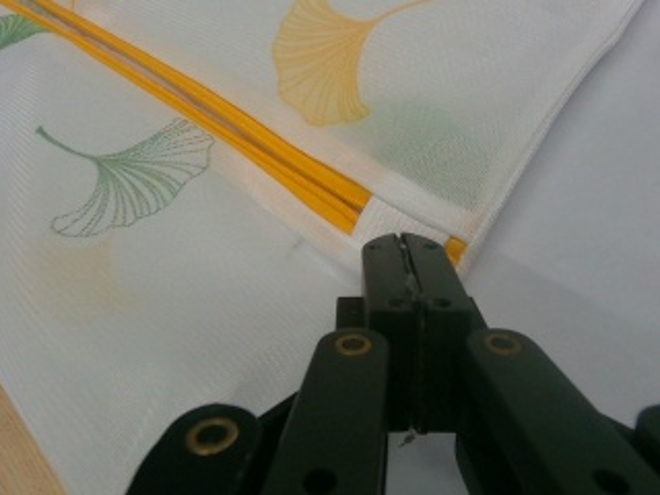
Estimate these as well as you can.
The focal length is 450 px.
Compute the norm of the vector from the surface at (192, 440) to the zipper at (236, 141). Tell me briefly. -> Somewhere around 10.7 cm.
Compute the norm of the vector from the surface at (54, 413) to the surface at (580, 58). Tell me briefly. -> Somewhere around 16.3 cm.
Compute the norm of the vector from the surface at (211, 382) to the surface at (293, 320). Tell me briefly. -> Somewhere around 2.3 cm.
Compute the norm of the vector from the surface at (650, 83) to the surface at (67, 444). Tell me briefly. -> Somewhere around 16.6 cm.
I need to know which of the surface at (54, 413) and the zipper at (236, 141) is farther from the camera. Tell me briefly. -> I think the zipper at (236, 141).
